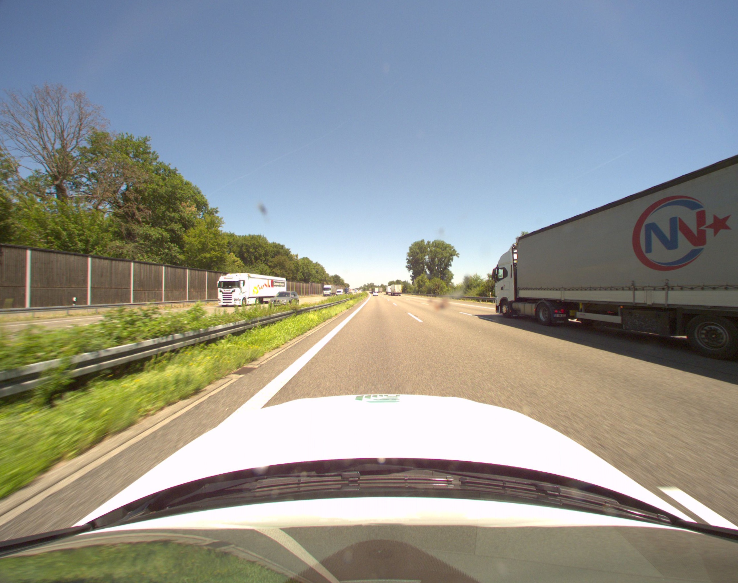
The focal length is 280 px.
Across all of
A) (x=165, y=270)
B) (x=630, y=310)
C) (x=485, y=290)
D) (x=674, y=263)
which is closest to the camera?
(x=674, y=263)

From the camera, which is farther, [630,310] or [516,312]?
[516,312]

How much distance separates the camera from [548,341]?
8006mm

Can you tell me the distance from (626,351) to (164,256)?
4789cm

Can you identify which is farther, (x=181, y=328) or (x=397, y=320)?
(x=397, y=320)

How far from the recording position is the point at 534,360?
591 cm

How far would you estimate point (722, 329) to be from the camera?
19.0ft

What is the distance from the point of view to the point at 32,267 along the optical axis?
19537mm

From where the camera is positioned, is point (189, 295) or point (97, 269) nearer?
point (97, 269)

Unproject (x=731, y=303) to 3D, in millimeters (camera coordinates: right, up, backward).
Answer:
(7139, -272, -5518)

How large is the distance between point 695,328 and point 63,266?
115ft

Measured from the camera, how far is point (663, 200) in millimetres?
6786

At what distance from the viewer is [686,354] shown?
6.15m

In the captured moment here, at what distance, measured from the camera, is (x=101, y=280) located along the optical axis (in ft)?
80.1

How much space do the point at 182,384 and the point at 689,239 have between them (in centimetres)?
1055

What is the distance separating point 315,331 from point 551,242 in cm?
1023

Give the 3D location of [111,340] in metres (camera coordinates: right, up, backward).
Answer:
(-4.09, -0.78, -4.30)

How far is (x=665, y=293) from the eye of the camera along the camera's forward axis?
266 inches

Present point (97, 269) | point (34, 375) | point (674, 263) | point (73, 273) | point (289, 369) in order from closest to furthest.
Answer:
1. point (34, 375)
2. point (289, 369)
3. point (674, 263)
4. point (73, 273)
5. point (97, 269)

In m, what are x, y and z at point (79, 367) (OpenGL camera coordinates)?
(-4.14, -1.07, -3.87)

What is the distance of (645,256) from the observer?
7.29 meters

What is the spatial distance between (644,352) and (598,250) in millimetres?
3712

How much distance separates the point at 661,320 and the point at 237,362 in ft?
33.2
